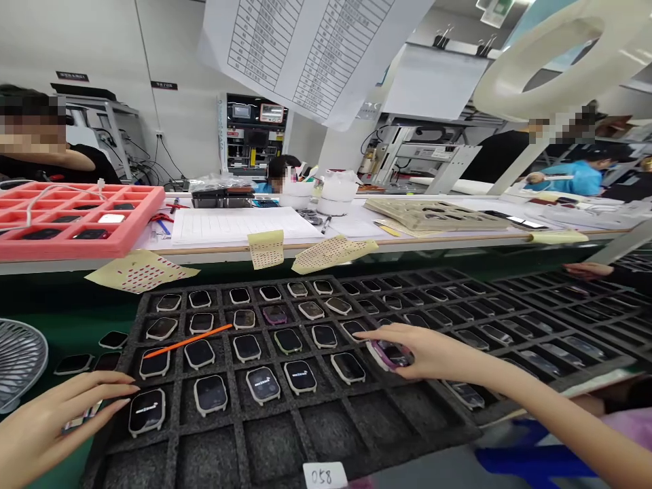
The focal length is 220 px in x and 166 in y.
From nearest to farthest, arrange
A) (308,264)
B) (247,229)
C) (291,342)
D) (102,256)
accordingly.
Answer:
(102,256)
(291,342)
(247,229)
(308,264)

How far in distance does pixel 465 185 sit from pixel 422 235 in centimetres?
98.4

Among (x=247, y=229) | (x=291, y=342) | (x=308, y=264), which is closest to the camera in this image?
(x=291, y=342)

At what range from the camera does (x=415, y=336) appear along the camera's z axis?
32.8cm

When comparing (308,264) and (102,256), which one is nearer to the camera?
(102,256)

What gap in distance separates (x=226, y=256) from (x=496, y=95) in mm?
481

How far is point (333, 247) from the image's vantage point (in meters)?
0.48

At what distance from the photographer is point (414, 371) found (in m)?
0.33

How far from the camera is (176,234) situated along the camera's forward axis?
34.9 cm

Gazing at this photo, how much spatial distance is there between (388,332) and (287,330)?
16.1cm

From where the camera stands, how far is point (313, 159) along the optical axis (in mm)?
3267

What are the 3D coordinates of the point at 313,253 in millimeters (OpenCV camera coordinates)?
(-30, 23, 465)

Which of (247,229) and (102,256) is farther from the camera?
(247,229)

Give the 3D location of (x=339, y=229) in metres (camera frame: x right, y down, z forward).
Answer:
(0.026, -0.045, 0.534)

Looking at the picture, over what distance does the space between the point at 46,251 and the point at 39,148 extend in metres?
0.86

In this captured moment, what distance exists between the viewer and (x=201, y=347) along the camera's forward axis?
0.30 metres

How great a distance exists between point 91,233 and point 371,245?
510 millimetres

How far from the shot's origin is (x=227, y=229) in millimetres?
412

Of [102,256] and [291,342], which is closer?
[102,256]

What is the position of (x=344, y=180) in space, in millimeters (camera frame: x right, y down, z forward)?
(40, -214, 585)

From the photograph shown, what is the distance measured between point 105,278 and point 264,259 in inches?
11.58

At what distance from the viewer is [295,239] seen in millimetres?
453

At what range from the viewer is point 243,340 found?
0.34 meters
